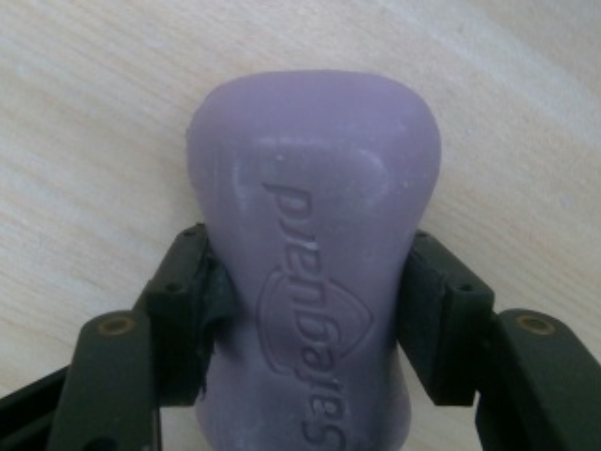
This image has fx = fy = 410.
<question>Please tell me the depth of the purple soap bar at pixel [314, 247] as seen from the camera. Answer in millimeters. No need to be exact. Leave out the unit.</question>
<answer>72</answer>
<question>Straight-line distance, the purple soap bar at pixel [314, 247] to the point at [496, 408]? Answer in millimeters. No need to be exact. Leave out the unit.</question>
<answer>38</answer>
<question>Ranking the point at [299, 301] and the point at [158, 113] by distance from the camera, which comes out farther?</question>
<answer>point at [158, 113]</answer>
<question>What's nearer the camera in this picture, the point at [477, 363] or the point at [4, 196]?</question>
<answer>point at [477, 363]</answer>
